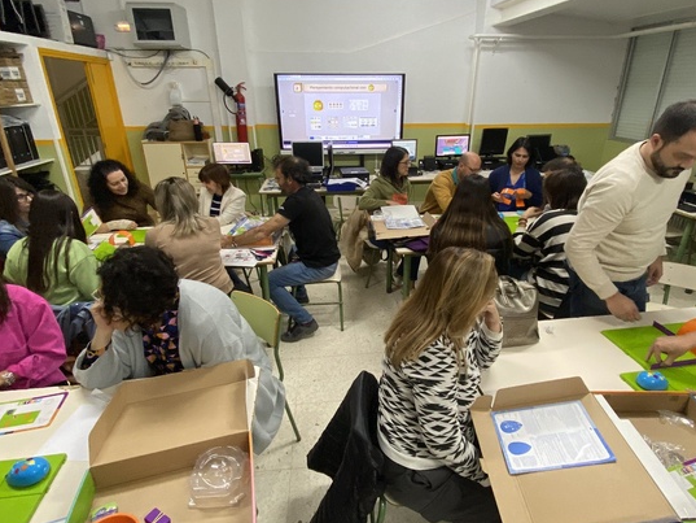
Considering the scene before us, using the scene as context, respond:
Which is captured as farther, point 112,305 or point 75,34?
point 75,34

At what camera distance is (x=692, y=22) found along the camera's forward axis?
12.8 ft

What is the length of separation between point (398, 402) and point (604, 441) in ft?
1.91

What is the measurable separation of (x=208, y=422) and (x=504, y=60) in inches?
224

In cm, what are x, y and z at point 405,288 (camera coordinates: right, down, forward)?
(48, 22, 323)

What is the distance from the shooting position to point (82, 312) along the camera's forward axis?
78.5 inches

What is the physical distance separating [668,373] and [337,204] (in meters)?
4.03

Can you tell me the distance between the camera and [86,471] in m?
1.09

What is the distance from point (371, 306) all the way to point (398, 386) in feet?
7.28

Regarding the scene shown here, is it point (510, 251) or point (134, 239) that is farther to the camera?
point (134, 239)

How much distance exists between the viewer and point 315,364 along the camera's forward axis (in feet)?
9.12

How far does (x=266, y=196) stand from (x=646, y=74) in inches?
208

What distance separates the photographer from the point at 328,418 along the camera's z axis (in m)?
2.32

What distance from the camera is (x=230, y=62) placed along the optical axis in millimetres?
4910

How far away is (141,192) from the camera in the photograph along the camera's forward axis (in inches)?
133

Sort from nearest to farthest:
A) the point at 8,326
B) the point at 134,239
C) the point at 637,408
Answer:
1. the point at 637,408
2. the point at 8,326
3. the point at 134,239

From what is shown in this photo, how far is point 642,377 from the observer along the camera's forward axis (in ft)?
4.28

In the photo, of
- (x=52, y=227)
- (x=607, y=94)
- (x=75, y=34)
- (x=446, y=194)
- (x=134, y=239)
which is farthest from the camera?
(x=607, y=94)

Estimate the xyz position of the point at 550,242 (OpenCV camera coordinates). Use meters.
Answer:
(1.04, -0.11, 1.97)

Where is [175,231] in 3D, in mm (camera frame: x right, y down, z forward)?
(-983, -179, 2262)

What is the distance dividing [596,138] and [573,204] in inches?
179

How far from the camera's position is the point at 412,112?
5.41m
